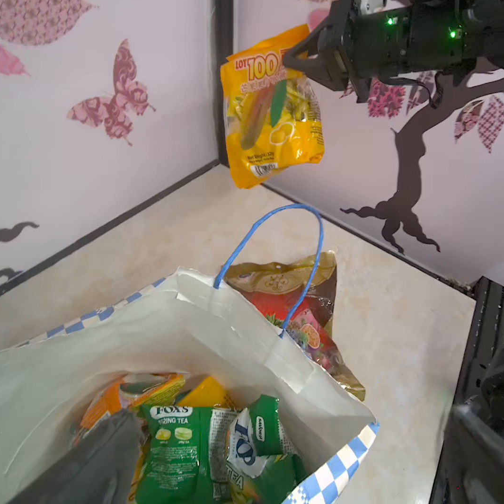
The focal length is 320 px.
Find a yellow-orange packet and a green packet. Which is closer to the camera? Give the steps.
Yellow-orange packet: pixel (274, 130), depth ≈ 40.8 cm
Green packet: pixel (264, 464), depth ≈ 30.2 cm
Comparison: 30.2 < 40.8
Answer: green packet
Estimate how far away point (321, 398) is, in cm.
28.0
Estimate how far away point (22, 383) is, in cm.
27.8
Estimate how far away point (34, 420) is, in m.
0.344
